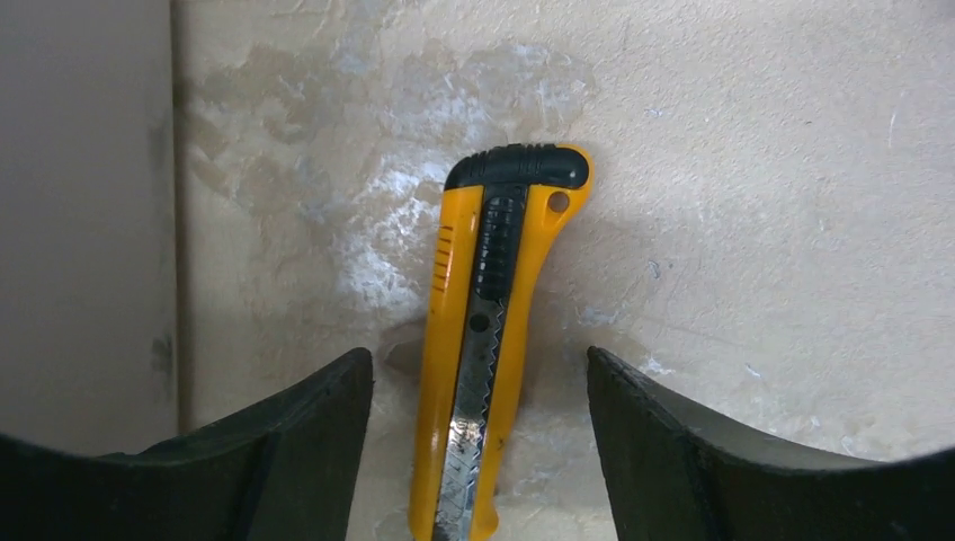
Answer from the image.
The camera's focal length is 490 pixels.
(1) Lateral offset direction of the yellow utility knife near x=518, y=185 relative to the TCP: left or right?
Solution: Right.
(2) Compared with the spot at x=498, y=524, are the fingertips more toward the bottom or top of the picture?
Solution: Top.
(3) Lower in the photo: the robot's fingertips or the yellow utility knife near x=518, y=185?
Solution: The robot's fingertips.
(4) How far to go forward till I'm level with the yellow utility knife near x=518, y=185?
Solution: 23 millimeters.
